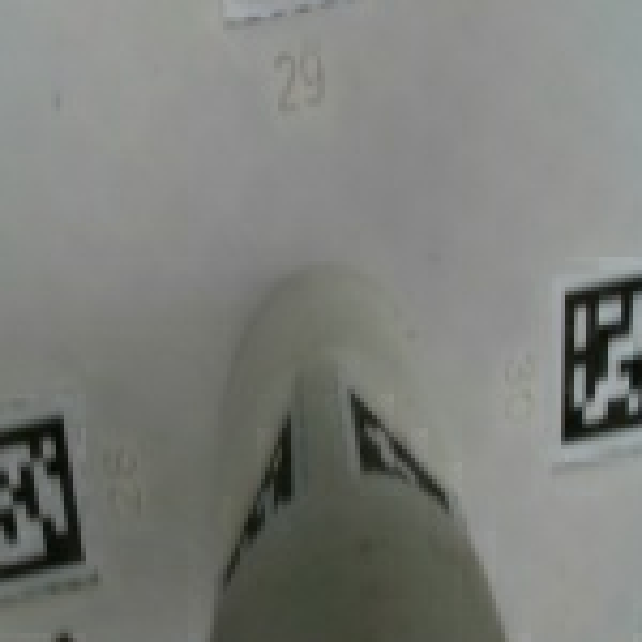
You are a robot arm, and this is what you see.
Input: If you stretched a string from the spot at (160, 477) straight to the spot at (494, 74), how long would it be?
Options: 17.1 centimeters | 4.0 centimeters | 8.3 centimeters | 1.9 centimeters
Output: 8.3 centimeters
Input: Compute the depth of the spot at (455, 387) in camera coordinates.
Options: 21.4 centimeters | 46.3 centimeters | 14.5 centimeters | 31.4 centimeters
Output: 14.5 centimeters
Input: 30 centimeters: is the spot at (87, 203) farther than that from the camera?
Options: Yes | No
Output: No
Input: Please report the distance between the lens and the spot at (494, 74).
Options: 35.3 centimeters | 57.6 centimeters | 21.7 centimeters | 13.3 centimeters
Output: 13.3 centimeters
